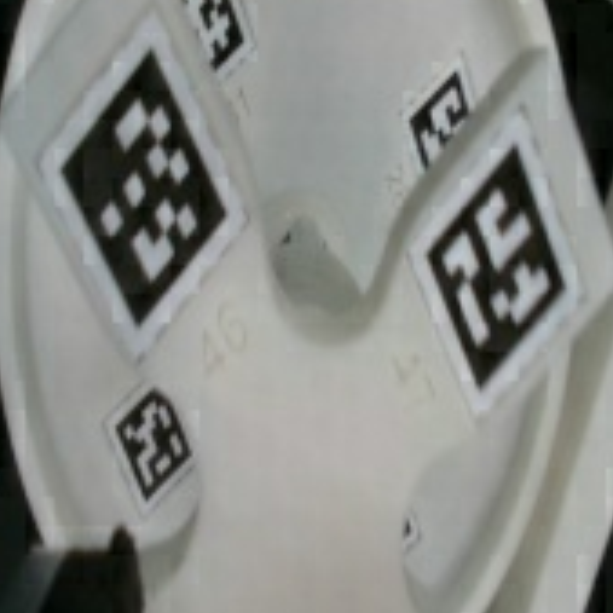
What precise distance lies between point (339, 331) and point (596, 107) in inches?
5.90

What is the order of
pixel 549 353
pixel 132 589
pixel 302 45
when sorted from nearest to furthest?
pixel 132 589 → pixel 549 353 → pixel 302 45

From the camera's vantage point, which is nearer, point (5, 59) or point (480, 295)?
point (480, 295)

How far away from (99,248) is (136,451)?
126mm

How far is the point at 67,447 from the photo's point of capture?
0.213 metres

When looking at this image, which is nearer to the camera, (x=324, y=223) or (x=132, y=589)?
(x=132, y=589)

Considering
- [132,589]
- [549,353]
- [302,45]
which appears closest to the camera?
[132,589]

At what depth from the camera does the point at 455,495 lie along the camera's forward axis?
22.1 cm

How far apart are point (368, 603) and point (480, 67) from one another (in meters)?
0.128

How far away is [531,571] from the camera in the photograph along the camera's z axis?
0.208 meters

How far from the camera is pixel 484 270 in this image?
0.100 m

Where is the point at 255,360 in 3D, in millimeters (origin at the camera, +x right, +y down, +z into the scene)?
(-9, 5, 102)

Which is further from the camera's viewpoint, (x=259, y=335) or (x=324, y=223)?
(x=324, y=223)

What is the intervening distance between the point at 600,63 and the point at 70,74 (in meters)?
0.183

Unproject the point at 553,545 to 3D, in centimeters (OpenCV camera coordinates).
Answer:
(8.8, 4.8, 20.1)

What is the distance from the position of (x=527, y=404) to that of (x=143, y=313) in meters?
0.158

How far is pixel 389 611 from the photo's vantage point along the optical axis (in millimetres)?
111

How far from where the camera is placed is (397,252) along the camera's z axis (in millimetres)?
100

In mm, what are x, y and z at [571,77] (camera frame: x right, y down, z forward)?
(96, -47, 202)

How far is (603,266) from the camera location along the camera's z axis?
0.100 m

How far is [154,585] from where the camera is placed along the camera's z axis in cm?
11.0

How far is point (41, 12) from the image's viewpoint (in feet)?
0.584

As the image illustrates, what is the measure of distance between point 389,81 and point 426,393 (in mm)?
108
